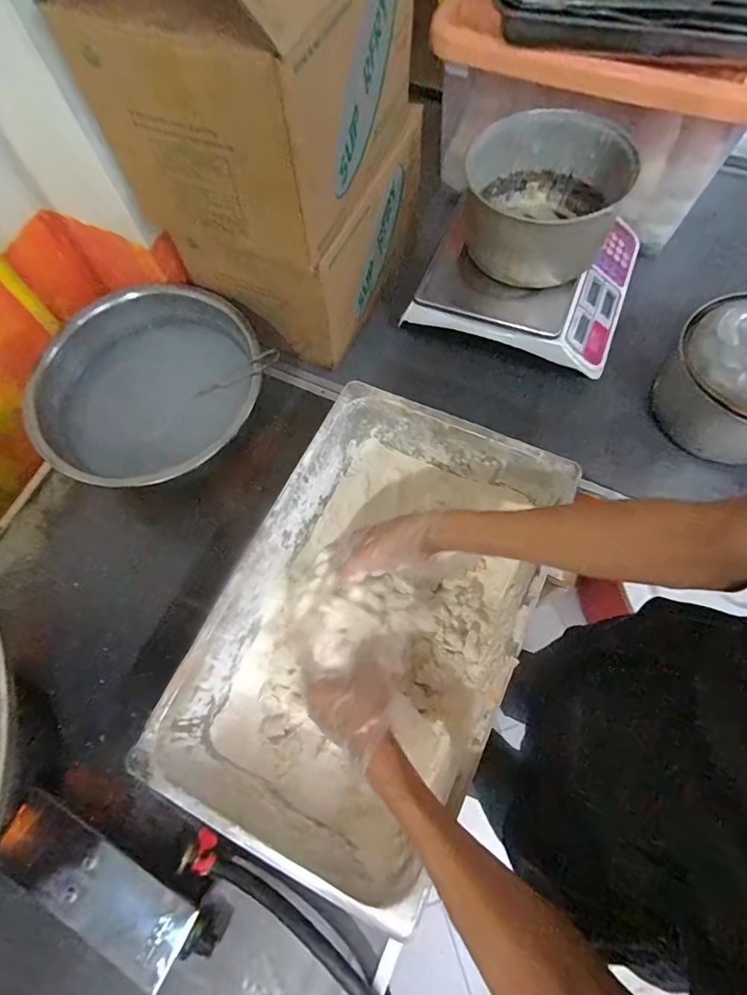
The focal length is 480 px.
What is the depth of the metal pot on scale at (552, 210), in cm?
71.9
